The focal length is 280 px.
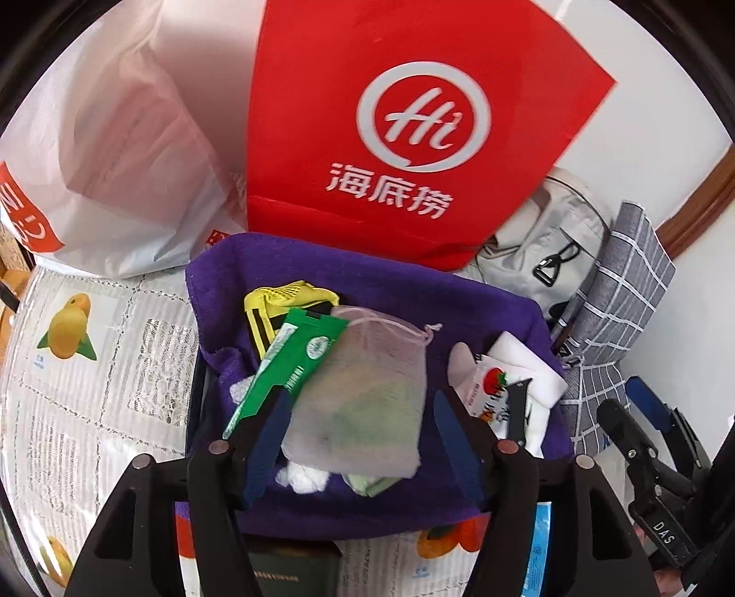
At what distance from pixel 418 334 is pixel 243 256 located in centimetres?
14.4

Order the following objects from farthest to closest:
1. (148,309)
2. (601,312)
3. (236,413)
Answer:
(601,312) > (148,309) > (236,413)

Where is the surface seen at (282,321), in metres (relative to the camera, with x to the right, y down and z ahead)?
(-0.059, 0.002, 0.200)

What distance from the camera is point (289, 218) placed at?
226mm

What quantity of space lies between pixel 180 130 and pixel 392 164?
153mm

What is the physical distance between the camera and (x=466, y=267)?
331 mm

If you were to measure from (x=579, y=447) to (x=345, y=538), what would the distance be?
0.277 metres

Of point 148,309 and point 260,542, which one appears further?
point 148,309

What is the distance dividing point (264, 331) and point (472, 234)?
0.642 ft

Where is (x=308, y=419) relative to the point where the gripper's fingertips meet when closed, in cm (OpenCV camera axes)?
(-2.9, 1.9, 1.1)

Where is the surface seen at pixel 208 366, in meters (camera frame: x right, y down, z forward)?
(-0.105, 0.032, 0.169)

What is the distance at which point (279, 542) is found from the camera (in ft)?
0.405

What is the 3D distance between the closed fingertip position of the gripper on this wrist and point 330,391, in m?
0.030

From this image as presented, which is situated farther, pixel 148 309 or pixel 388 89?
pixel 148 309

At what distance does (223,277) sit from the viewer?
186 mm

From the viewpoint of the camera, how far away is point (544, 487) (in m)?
0.060

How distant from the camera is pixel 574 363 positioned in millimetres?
252

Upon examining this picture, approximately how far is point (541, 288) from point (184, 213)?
363mm

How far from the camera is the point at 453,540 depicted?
0.594ft

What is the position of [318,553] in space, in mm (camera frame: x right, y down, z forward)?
(-25, 130, 116)

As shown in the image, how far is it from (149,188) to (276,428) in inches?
6.60

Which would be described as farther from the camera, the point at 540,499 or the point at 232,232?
the point at 232,232

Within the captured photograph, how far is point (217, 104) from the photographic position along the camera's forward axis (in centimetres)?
18.8

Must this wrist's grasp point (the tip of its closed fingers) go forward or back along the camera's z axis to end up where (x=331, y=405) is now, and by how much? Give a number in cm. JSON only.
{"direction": "forward", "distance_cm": 1.9}

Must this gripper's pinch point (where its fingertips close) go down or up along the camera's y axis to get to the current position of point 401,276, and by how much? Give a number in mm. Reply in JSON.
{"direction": "up", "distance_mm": 72}

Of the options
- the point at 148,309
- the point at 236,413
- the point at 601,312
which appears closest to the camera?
the point at 236,413

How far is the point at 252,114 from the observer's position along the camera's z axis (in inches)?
5.49
